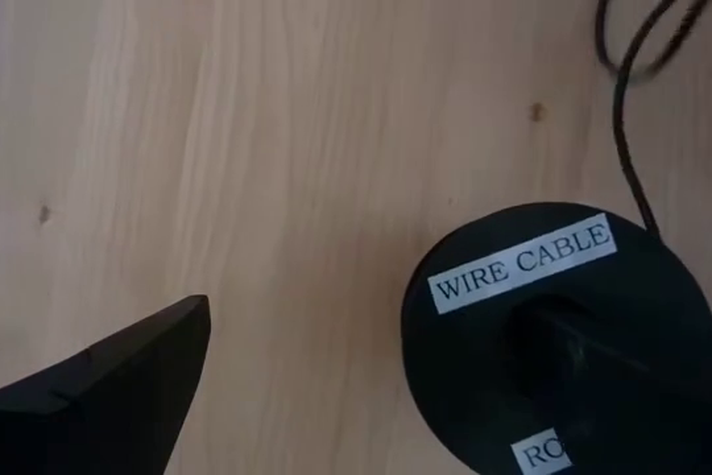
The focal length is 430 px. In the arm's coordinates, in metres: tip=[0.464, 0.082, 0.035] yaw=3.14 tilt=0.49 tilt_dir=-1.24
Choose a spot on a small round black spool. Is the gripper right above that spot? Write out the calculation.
Small round black spool: at (636, 289)
Where the gripper would land: (371, 310)
Offset right in the picture ≈ 0.061 m
Offset up in the picture ≈ 0.006 m
Picture right, in the arm's axes = (cos(yaw), sin(yaw)) = (cos(3.14), sin(3.14)) = (-1.000, 0.002)
Picture up, in the arm's axes = (-sin(yaw), cos(yaw)) = (-0.002, -1.000)
Move = offset right × picture right + offset up × picture up = 0.061 × (-1.000, 0.002) + 0.006 × (-0.002, -1.000) = (-0.061, -0.006) m
Goal = tip + move = (0.464, 0.082) + (-0.061, -0.006) = (0.403, 0.076) m
Length of the move = √((-0.061)² + (-0.006)²) = 0.061 m
Lined up (within 0.02 m)? 0.061 ≥ 0.02, so no
